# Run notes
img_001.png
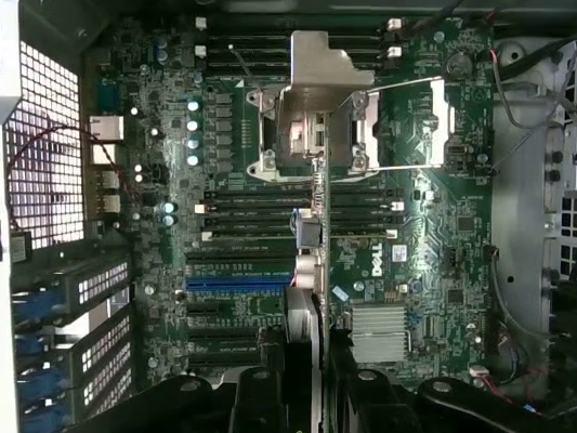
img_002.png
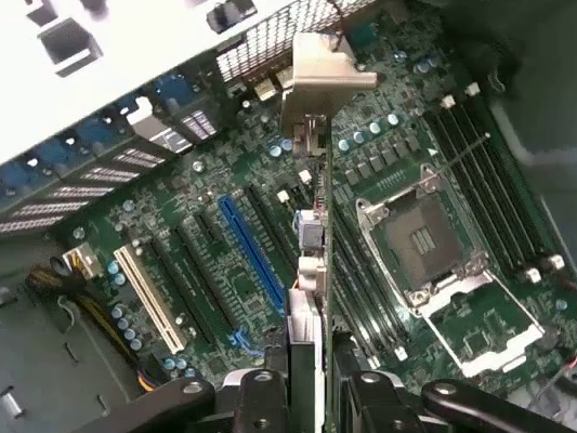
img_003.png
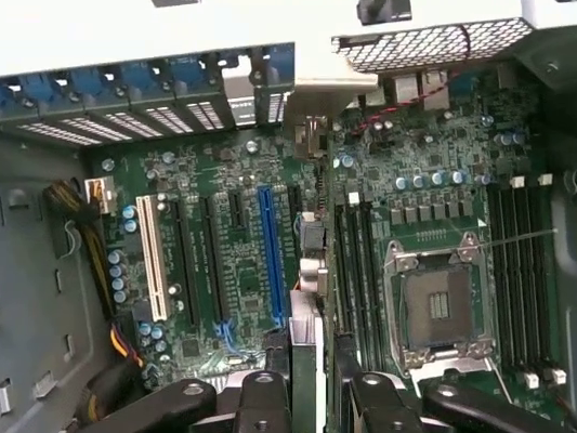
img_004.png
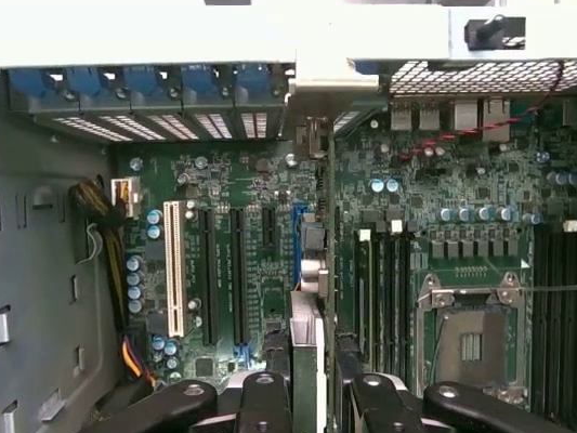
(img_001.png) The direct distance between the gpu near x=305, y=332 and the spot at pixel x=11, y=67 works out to 17.7 centimetres.
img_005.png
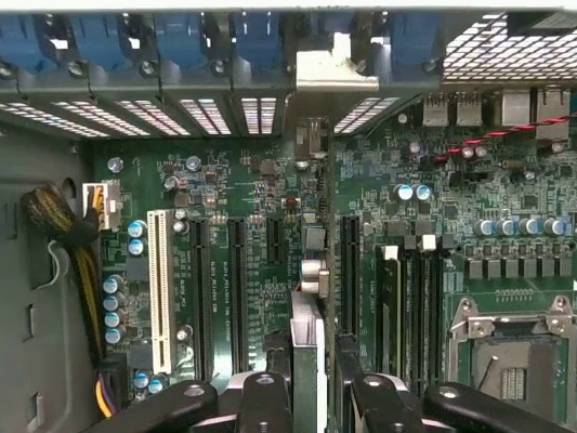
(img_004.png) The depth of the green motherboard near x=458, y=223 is 28.7 centimetres.
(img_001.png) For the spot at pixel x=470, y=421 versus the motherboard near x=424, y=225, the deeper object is the motherboard near x=424, y=225.
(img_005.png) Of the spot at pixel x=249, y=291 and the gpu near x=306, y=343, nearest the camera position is the gpu near x=306, y=343.
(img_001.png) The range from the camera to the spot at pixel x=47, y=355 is 22.3 centimetres.
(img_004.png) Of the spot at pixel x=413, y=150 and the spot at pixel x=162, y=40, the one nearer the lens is the spot at pixel x=162, y=40.
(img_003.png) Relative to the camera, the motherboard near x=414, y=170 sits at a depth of 30.6 centimetres.
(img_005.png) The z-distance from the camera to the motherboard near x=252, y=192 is 23.2 centimetres.
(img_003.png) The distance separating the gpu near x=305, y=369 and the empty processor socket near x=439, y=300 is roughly 20.6 centimetres.
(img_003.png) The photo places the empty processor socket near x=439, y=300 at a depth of 31.0 centimetres.
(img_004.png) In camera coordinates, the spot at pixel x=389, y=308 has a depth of 28.4 centimetres.
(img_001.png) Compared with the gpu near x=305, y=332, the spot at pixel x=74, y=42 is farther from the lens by 11.5 centimetres.
